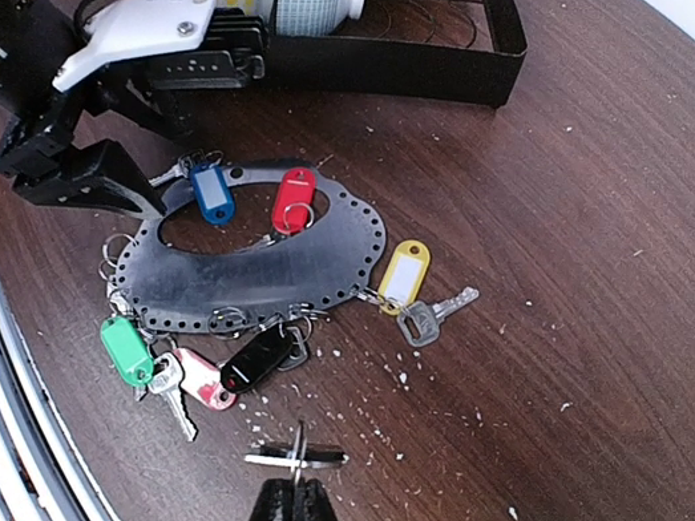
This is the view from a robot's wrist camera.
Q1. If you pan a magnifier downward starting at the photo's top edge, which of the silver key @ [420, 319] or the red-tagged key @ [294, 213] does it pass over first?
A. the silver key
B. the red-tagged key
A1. B

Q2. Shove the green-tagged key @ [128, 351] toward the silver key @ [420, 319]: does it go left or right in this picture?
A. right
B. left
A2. A

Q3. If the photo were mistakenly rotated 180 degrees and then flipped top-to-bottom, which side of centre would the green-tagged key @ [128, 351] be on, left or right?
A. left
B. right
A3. B

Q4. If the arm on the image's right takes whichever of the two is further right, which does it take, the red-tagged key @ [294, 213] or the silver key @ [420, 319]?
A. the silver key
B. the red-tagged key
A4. A

